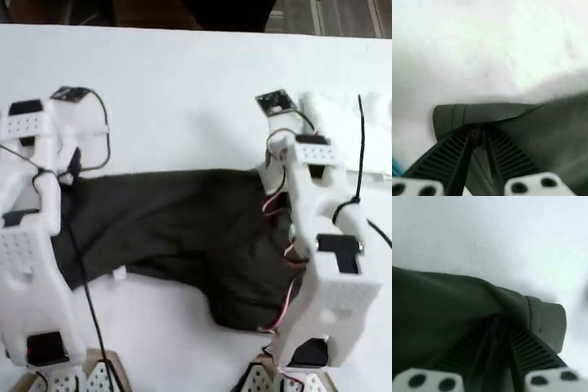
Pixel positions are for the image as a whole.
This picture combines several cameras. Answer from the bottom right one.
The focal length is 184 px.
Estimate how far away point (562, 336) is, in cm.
12.2
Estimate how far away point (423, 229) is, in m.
0.107
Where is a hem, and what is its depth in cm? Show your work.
Location: (545, 319)
Opposite edges: (529, 326), (566, 321)
Size in pixels = √((566 - 529)² + (326 - 321)²) = 37 px
Physical size ≈ 2.5 cm
Distance = focal length × physical size / size in pixels = 184 × 2.5 / 37 = 12.4 cm
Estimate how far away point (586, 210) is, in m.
0.107
